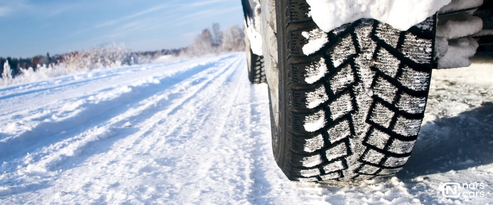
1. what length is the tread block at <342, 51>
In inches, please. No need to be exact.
2 inches.
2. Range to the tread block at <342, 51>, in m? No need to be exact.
0.51 metres.
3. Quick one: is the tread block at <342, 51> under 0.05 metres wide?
Yes.
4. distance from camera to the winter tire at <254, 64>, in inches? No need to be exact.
75 inches.
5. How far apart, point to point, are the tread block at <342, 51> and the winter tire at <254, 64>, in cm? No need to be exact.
140 centimetres.
